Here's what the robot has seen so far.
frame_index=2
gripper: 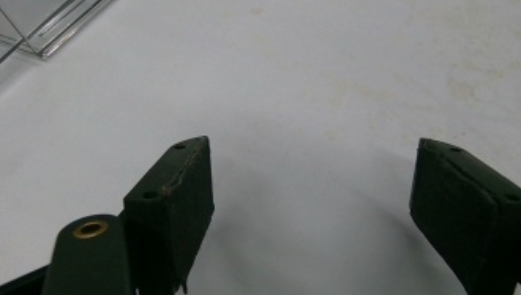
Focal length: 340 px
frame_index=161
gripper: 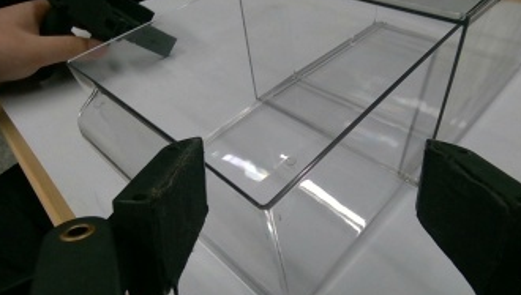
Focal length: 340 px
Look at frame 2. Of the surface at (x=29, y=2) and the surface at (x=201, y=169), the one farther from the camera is the surface at (x=29, y=2).
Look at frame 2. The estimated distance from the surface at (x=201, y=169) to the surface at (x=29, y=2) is 0.158m.
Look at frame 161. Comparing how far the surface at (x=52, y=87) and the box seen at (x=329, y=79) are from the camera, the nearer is the box seen at (x=329, y=79).
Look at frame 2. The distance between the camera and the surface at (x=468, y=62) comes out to 0.148m.
